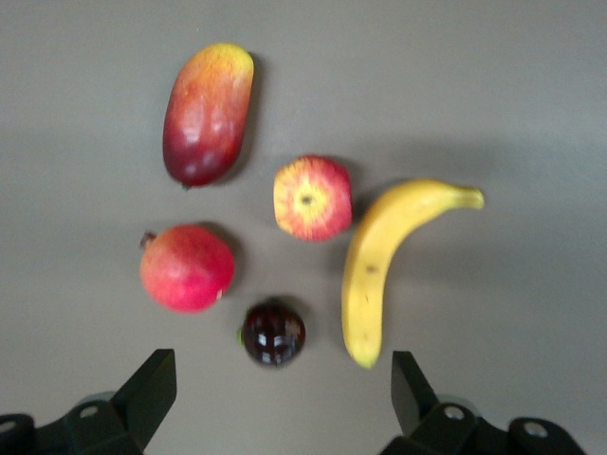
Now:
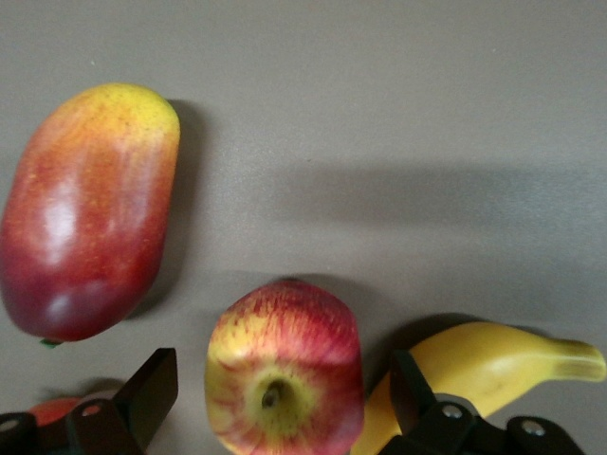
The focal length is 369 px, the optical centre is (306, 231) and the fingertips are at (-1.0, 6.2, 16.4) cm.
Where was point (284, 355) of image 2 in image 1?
[313, 178]
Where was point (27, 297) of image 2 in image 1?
[178, 158]
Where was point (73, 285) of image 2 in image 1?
[201, 153]
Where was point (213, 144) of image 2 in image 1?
[270, 79]
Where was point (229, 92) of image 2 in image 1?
[278, 47]
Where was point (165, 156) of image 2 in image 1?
[247, 84]
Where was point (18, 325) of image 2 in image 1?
[171, 175]
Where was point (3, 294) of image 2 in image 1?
[166, 157]
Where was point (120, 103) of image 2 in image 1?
[227, 54]
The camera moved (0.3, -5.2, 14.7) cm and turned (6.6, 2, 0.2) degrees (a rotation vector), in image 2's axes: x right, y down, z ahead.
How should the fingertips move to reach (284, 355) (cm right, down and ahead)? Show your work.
Match in image 1: (313, 178)
Lens distortion: small
Corrected for the turn = (313, 178) rotated by (-6.6, -2, -0.2) degrees = (300, 221)
Shift in y = 221 − 355 = -134 px
Pixels from centre = 221 − 231 = -10 px
Depth = (focal length × move down − pixels from centre × move ahead) ÷ shift = (369 × (-5.2) − (-10) × 14.7) ÷ (-134) = (-1918.8 − (-147)) ÷ (-134) = -1771.8 ÷ (-134) = 13.2 cm
Right of the camera = (x − centre x) × depth ÷ focal length = (284 − 306) × 13.2 ÷ 369 = -0.8 cm
Down from the camera = (y − centre y) × depth ÷ focal length = (355 − 231) × 13.2 ÷ 369 = 4.4 cm
Offset = (right, down, depth) − fingertips = (-0.8, 4.4, 13.2) − (-1.0, 6.2, 16.4) = (0.2, -1.8, -3.2) cm
Would closing now pinch that exact spot? no
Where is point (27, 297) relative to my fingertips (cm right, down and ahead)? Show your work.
Match in image 1: (178, 158)
Lens distortion: small
Corrected for the turn = (178, 158) rotated by (-6.6, -2, -0.2) degrees = (165, 201)
Shift in x = 165 − 27 = 138 px
Pixels from centre = 165 − 306 = -141 px
Depth = (focal length × move right − pixels from centre × move ahead) ÷ shift = (369 × 0.3 − (-141) × 14.7) ÷ 138 = (110.7 − (-2072.7)) ÷ 138 = 2183.4 ÷ 138 = 15.8 cm
Right of the camera ≈ -12.1 cm
Down from the camera ≈ 2.8 cm
Offset = (right, down, depth) − fingertips = (-12.1, 2.8, 15.8) − (-1.0, 6.2, 16.4) = (-11.1, -3.4, -0.6) cm
Would closing now pinch that exact spot? no
